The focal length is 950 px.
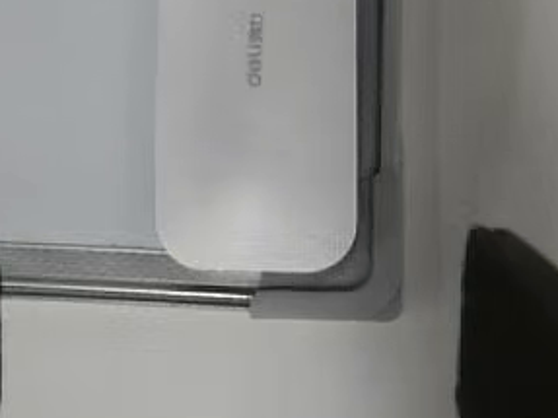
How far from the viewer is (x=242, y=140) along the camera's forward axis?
0.951 feet

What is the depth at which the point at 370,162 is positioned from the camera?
1.015ft

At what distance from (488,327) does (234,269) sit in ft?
0.597

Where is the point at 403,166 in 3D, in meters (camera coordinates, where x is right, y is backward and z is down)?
(0.041, -0.317, -0.014)

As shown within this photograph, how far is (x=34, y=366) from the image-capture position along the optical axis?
0.325 m

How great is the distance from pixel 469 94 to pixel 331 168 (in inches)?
2.48

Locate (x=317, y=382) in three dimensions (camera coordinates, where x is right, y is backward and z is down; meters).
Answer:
(0.012, -0.320, 0.056)

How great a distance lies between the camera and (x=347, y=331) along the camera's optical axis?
32.0 cm

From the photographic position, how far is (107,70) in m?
0.319

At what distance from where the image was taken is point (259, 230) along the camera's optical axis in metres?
0.289

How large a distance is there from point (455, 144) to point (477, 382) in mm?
209

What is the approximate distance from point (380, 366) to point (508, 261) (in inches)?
8.36

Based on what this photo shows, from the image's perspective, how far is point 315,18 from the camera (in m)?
0.289

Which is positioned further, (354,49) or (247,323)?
(247,323)

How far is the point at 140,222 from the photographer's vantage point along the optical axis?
0.317 m

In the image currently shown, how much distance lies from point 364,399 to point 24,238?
0.124 meters

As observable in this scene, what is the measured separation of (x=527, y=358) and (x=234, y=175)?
19.3 centimetres

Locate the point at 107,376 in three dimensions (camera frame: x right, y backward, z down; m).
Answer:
(-0.057, -0.324, 0.055)

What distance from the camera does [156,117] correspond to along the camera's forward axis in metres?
0.317
